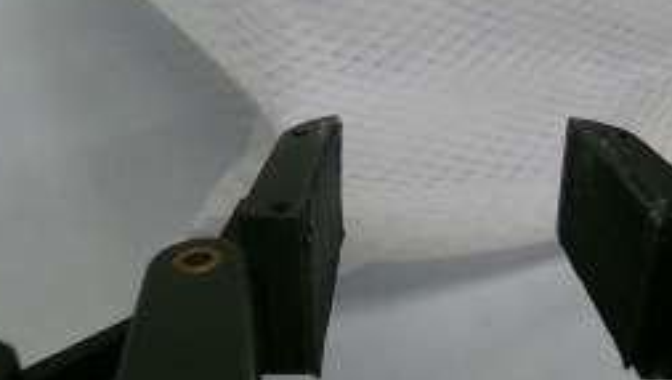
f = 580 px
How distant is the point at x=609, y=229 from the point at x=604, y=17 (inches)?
7.0 in.
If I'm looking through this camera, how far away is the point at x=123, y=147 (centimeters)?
17.3 cm.
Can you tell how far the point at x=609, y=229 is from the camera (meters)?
0.087 m.
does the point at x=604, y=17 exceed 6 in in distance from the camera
Yes.
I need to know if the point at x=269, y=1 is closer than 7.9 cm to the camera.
No.
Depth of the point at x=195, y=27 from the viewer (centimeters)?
18.0 cm.
